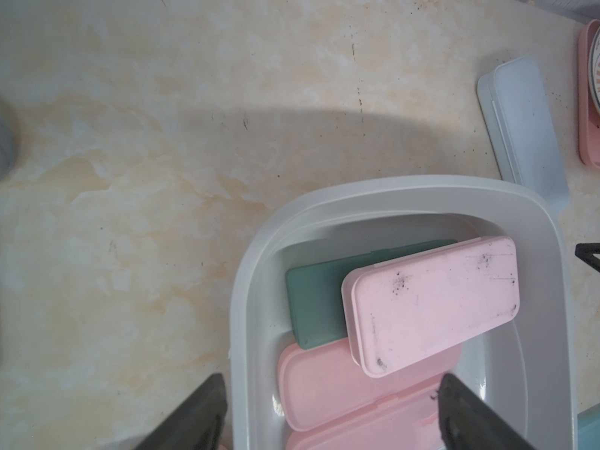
The width of the pink pencil case at [425, 300] is 0.089 m.
